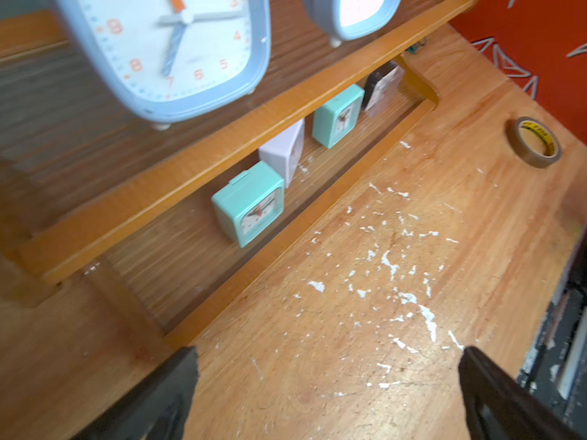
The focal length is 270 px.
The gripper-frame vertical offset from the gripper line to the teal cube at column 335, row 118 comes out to 0.04 m up.
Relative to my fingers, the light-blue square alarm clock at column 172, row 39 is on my left.
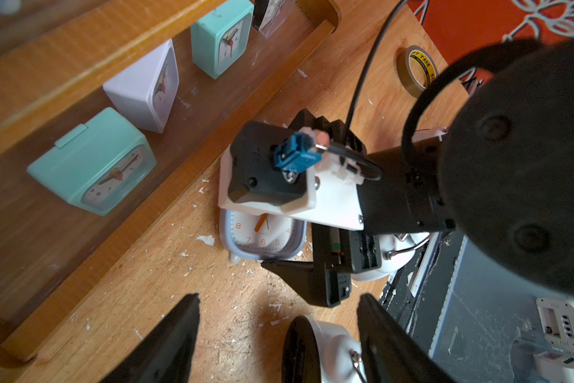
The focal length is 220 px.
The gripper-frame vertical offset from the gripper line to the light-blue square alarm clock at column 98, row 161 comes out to 0.03 m up.
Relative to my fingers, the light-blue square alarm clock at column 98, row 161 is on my left.
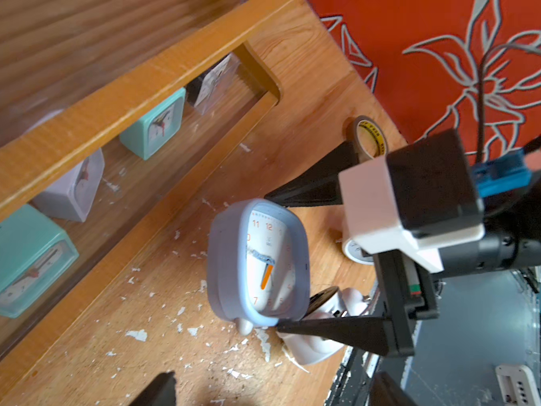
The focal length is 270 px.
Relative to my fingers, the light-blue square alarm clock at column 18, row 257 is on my left.
